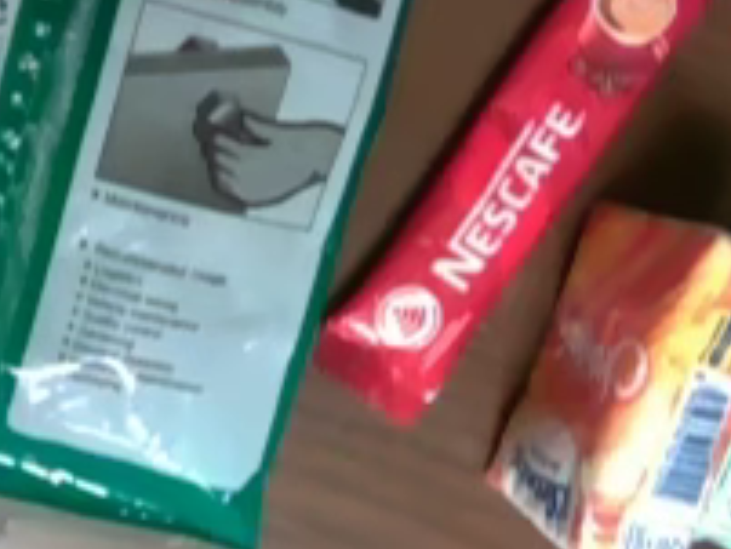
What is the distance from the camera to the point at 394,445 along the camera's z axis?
296 millimetres

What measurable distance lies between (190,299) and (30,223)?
0.126 ft

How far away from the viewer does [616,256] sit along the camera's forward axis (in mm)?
279

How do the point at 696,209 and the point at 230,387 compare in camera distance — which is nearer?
the point at 230,387

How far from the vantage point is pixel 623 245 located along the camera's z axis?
277mm

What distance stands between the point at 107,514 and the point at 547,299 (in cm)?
11.6

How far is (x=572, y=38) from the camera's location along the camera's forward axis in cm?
27.6

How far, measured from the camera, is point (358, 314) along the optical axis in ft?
0.91

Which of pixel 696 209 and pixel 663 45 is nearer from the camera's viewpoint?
pixel 663 45

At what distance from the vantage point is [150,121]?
0.805ft

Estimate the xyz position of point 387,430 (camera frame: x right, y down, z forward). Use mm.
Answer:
(4, 38, 295)

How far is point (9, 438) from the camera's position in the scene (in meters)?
0.26

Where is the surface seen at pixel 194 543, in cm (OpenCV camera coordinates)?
(-4.2, 6.6, 28.8)

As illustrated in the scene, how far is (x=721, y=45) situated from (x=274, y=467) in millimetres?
142

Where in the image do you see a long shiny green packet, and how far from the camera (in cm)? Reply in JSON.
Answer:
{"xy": [63, 49], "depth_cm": 24.0}

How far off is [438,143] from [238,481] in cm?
9.0

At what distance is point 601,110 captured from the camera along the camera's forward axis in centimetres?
28.1

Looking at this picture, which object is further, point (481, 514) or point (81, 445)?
point (481, 514)
